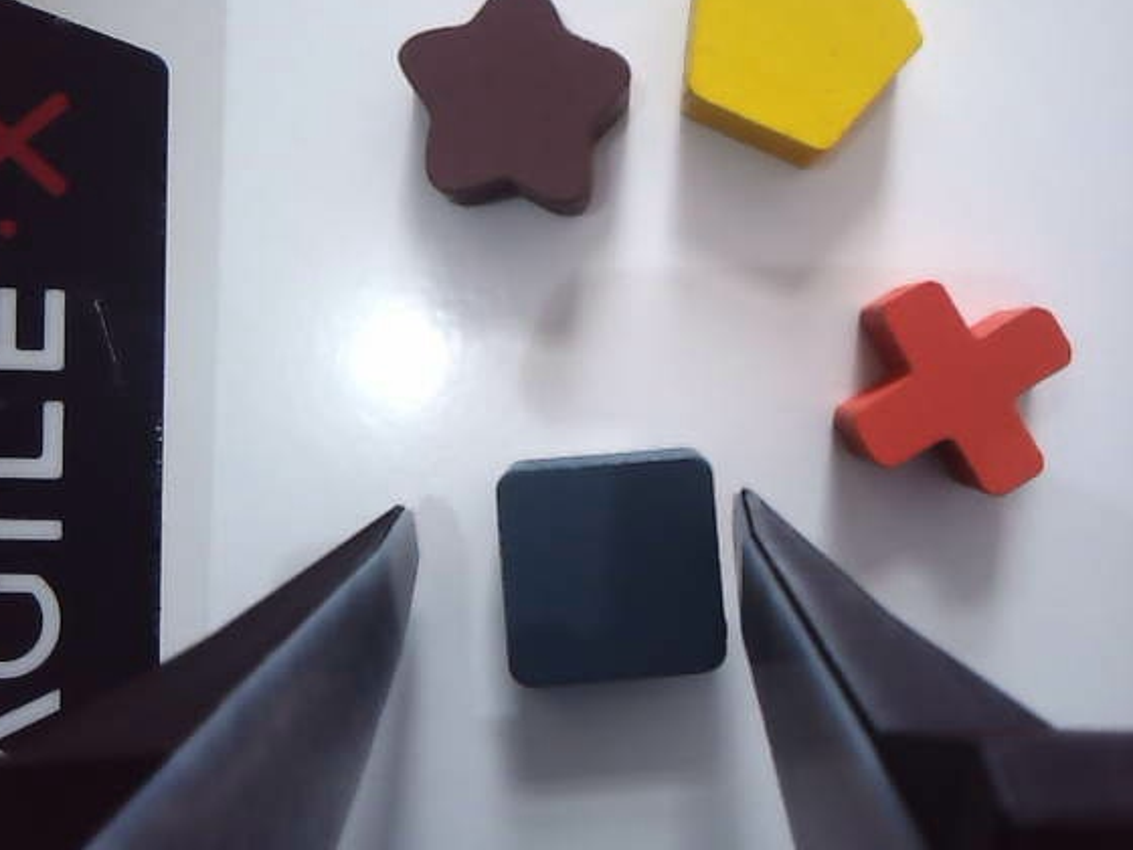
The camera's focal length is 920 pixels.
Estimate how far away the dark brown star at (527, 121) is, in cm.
13.8
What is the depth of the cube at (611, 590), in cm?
13.4
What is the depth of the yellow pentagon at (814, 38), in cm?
14.2
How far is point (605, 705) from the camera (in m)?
0.15
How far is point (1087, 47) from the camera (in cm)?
15.4
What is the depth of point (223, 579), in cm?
14.8
